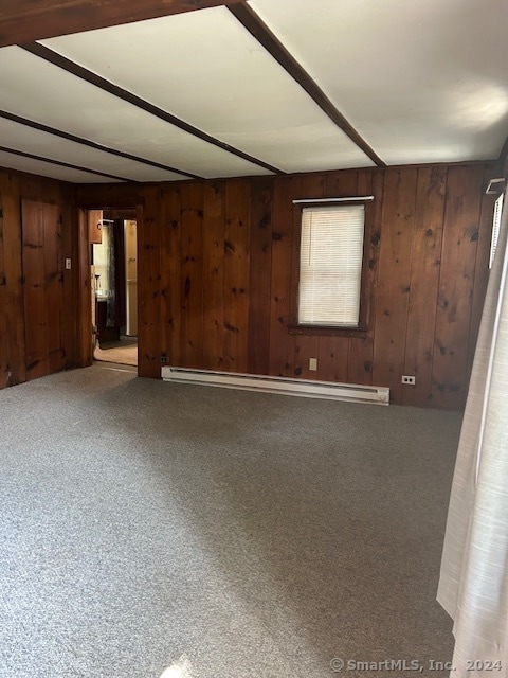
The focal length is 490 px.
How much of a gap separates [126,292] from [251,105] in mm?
5942

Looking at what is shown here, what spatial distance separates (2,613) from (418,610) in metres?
1.55

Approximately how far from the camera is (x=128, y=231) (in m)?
8.19

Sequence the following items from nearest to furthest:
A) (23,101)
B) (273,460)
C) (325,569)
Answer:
(325,569) < (23,101) < (273,460)

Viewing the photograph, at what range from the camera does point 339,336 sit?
473cm

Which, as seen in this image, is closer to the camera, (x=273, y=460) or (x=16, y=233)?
(x=273, y=460)

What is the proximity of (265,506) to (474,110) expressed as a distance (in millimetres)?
2493

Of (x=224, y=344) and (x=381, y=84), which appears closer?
(x=381, y=84)

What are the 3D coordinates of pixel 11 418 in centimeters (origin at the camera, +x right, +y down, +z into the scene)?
(-199, 65, 399)

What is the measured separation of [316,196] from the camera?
4641 millimetres

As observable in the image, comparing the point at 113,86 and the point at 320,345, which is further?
the point at 320,345

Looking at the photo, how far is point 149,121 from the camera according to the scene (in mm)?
3020

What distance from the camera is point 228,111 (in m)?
2.81

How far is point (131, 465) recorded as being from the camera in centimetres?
312

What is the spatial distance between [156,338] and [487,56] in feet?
13.6

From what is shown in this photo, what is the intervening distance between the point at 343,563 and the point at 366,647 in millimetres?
478

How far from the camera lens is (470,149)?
3680mm

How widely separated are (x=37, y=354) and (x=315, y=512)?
12.9ft

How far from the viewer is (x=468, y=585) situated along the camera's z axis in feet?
3.96

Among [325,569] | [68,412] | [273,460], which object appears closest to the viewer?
[325,569]

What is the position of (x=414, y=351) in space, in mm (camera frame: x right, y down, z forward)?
(1469, 112, 4477)

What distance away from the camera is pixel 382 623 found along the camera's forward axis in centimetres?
178

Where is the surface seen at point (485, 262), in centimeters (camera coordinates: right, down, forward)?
(197, -65, 415)
